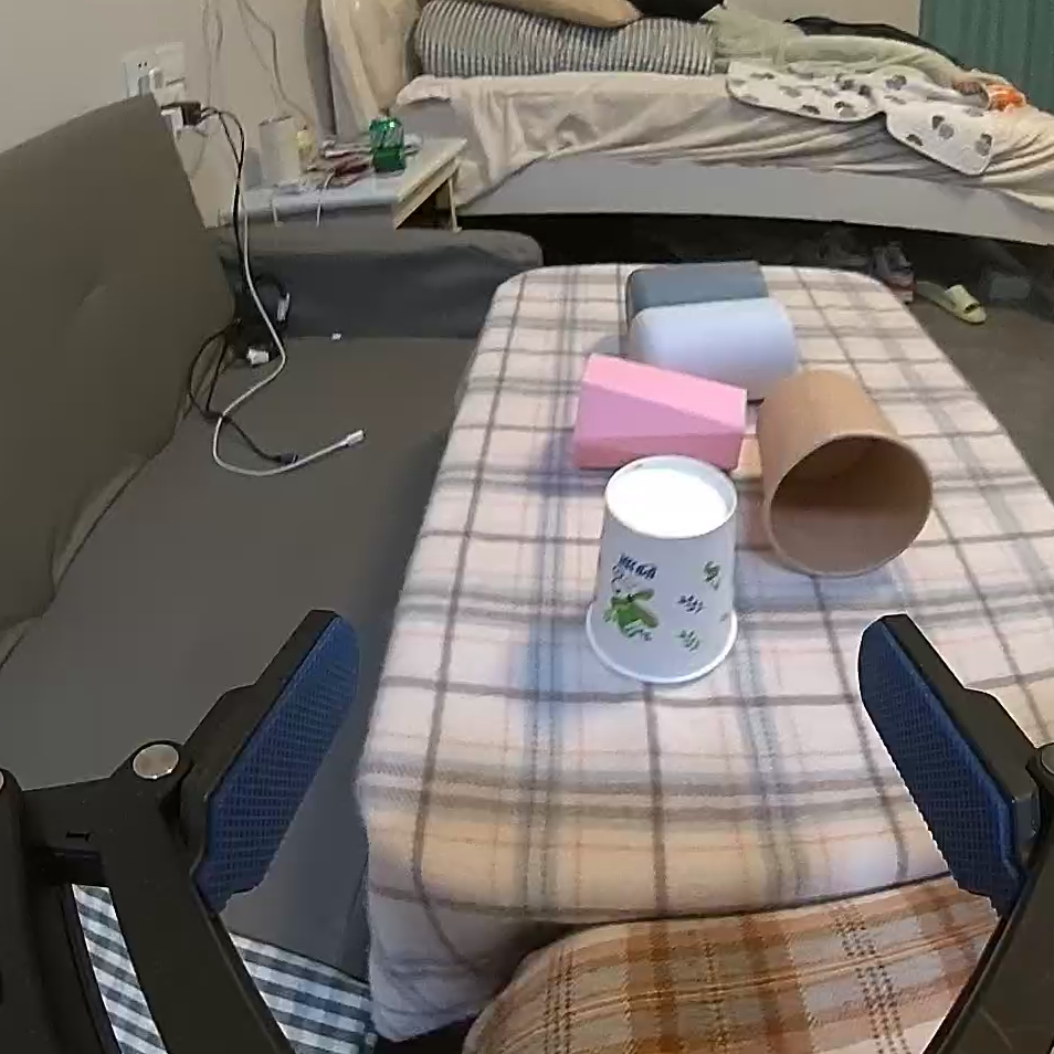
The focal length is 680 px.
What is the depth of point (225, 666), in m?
0.509
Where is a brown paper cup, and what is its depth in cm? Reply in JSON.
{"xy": [843, 487], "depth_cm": 37.6}
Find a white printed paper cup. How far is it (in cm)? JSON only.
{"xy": [660, 622], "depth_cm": 27.3}
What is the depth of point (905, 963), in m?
0.160
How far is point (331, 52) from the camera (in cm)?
138.4
